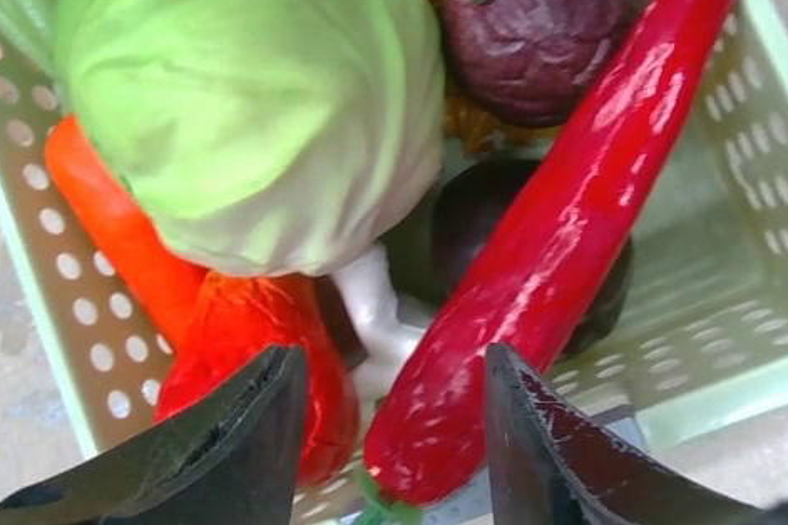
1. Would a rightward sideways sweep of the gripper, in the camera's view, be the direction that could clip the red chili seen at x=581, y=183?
yes
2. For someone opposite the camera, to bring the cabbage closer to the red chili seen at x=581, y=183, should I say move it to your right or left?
left
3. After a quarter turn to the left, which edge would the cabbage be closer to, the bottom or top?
bottom
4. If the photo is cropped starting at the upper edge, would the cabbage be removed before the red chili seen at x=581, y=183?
yes
